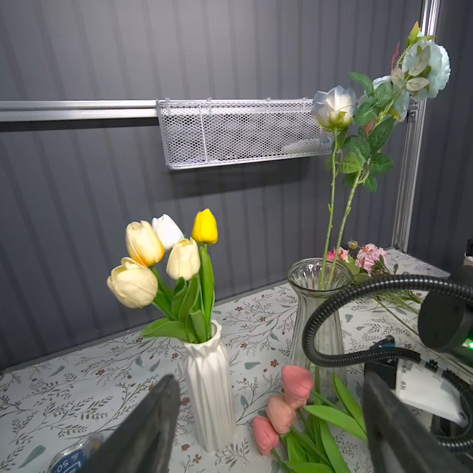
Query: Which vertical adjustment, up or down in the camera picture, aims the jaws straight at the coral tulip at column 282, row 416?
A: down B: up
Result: A: down
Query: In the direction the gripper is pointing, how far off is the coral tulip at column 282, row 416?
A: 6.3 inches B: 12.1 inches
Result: A: 6.3 inches
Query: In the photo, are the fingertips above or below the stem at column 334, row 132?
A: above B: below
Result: B: below
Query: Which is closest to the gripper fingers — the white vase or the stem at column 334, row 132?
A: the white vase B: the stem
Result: A: the white vase
